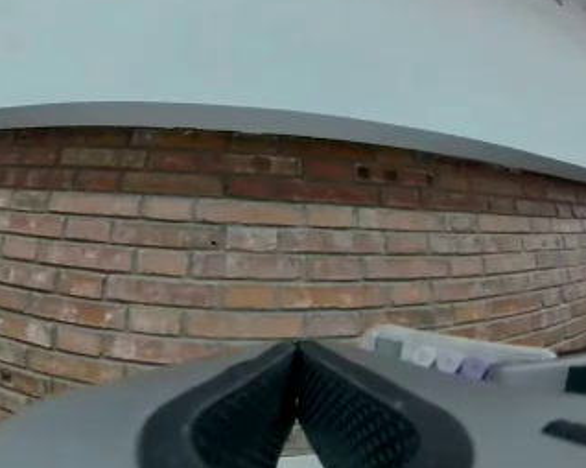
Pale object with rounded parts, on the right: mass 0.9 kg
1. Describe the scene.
A dark two-fingered gripper points over a grey surface toward a wall. A pale object with a row of rounded parts sits to the right, and a large smooth pale panel spans the top of the view.
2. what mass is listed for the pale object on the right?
0.9 kg
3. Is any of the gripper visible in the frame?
Yes, its two dark fingers show at the bottom of the frame.
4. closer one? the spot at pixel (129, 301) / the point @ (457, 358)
point @ (457, 358)
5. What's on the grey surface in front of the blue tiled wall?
The wall is reddish-brown brick, not blue tile, and there's a pale object with rounded whitish and lavender parts on the surface.
